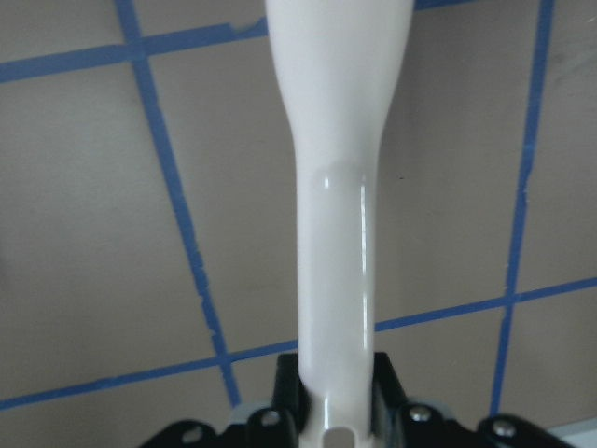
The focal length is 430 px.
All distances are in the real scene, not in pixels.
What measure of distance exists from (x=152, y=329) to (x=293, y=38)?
0.911 feet

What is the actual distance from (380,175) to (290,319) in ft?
0.45

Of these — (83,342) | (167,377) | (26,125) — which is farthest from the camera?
(167,377)

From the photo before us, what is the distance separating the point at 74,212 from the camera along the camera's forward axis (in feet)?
0.92

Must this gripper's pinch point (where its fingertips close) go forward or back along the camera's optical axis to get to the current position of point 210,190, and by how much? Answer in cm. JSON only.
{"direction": "forward", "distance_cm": 12.7}

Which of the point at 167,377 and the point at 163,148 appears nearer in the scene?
the point at 163,148

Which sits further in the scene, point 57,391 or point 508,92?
point 57,391

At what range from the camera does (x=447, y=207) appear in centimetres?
31.9

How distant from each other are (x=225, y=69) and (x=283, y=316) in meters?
0.19

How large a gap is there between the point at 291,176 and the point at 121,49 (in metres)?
0.12

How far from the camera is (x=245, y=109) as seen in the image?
0.27 meters

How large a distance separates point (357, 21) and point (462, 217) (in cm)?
24.4

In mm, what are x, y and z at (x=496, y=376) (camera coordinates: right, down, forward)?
(184, 148, 411)

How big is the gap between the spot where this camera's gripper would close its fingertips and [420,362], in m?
0.26

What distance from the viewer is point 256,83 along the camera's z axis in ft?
0.85

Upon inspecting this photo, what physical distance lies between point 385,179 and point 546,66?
0.13 meters

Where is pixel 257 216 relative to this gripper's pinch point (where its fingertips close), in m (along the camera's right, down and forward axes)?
(-0.043, -0.064, 0.140)

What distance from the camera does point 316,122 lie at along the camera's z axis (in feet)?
0.39

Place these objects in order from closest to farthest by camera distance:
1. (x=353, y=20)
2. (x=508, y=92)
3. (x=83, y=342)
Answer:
(x=353, y=20), (x=508, y=92), (x=83, y=342)

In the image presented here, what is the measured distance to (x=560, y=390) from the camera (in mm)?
434

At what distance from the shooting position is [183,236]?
0.30m

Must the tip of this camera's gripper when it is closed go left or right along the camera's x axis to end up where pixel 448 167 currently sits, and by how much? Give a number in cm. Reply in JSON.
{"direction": "right", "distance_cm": 9.1}

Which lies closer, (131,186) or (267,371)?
(131,186)

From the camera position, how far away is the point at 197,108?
262mm

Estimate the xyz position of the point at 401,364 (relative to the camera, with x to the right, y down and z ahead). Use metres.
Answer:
(0.087, 0.129, 0.387)

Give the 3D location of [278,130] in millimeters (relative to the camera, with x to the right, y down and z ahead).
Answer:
(-16, -58, 274)

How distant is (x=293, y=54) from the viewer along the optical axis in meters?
0.12
